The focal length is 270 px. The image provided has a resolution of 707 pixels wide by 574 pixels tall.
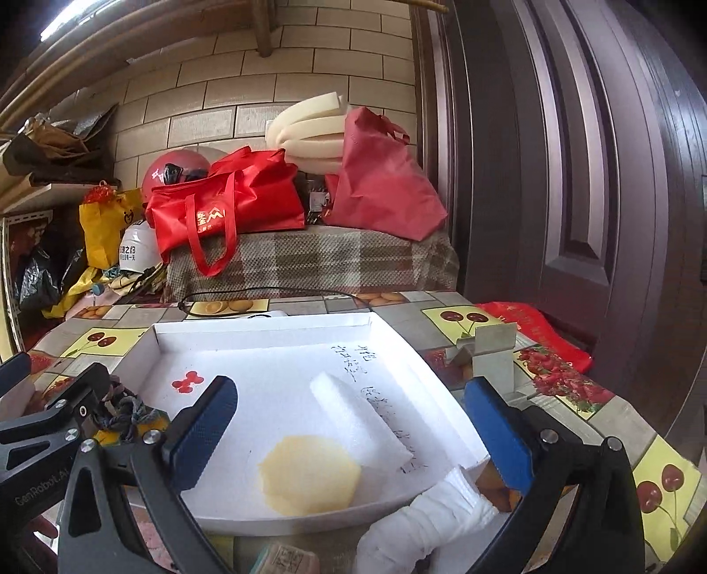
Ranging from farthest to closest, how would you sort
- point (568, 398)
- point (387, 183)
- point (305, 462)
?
point (387, 183)
point (568, 398)
point (305, 462)

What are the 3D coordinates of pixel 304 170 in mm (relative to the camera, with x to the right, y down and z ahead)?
(-126, -356, 688)

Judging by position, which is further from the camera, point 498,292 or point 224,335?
point 498,292

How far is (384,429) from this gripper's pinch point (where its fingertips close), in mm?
76

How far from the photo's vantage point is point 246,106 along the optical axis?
0.74 metres

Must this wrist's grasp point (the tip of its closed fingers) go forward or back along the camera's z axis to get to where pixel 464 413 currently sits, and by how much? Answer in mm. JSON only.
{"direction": "forward", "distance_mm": 45}

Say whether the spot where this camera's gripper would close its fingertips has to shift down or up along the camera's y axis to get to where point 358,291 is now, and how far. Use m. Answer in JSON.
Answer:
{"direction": "up", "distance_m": 0.055}

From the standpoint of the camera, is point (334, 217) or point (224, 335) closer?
point (224, 335)

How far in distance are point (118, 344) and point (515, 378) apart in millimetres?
563

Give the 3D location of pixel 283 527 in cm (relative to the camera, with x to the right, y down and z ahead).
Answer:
(-3.6, 12.2, 10.5)

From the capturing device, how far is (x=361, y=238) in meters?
0.60

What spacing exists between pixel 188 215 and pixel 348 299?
16.17 inches

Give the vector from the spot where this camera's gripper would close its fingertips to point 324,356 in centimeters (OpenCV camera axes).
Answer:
(-3.2, 3.1, 19.0)

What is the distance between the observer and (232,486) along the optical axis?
0.14 meters

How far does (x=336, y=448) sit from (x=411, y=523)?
0.266 ft

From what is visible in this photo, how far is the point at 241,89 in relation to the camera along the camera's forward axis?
710 mm

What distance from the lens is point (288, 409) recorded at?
230 mm

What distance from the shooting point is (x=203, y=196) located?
21.35 inches

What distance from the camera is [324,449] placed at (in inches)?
6.43

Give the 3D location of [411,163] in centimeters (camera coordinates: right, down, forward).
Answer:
(14.7, -32.9, 59.0)

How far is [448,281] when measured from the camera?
2.146 ft

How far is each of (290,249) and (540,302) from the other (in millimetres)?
639

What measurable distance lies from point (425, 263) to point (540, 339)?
13.06 inches

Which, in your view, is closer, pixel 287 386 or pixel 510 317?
pixel 287 386

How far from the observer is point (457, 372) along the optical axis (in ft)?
0.97

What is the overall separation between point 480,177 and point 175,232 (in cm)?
74.7

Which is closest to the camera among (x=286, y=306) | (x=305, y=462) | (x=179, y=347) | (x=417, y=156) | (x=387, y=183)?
(x=305, y=462)
